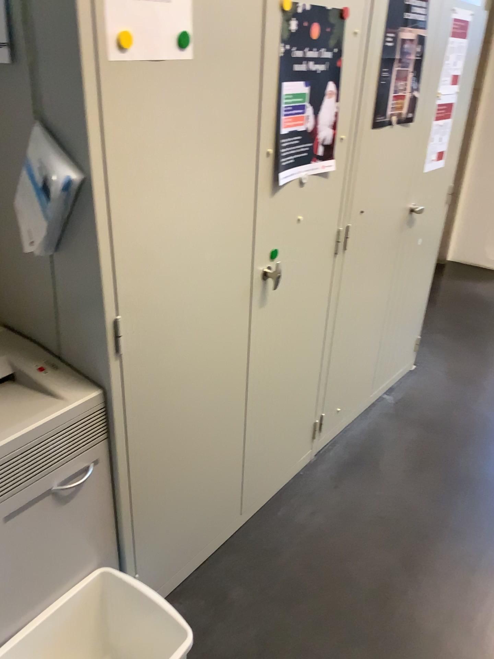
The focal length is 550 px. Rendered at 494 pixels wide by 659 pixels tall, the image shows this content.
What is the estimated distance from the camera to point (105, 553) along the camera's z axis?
141cm

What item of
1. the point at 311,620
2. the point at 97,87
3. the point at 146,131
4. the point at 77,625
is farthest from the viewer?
the point at 311,620

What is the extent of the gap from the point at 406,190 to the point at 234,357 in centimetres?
114

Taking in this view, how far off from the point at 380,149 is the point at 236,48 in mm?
911

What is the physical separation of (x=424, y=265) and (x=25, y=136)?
196cm

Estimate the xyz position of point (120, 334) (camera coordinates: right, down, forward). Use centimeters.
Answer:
(-28, 3, 121)

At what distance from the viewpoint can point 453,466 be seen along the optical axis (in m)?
2.29

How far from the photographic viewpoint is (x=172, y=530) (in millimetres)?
1619

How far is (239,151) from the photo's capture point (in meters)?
1.33

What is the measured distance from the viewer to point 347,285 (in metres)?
2.08

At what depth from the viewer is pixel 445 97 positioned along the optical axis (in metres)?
2.32

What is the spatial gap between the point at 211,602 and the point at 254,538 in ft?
0.94

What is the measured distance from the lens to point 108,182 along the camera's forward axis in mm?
1051

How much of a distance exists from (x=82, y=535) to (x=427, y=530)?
49.0 inches

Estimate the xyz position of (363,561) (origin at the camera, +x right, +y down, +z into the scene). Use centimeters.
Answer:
(39, 80, 183)

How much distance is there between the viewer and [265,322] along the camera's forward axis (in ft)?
5.49

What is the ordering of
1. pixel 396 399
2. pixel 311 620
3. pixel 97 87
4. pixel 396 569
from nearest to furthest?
pixel 97 87, pixel 311 620, pixel 396 569, pixel 396 399

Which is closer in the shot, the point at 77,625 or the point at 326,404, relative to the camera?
the point at 77,625

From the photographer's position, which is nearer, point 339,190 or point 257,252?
point 257,252

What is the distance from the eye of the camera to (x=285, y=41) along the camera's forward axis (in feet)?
4.31

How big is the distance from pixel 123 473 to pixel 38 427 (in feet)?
1.03

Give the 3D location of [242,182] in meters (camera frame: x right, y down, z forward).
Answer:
(-0.01, -0.35, 1.37)

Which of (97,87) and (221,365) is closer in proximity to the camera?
(97,87)
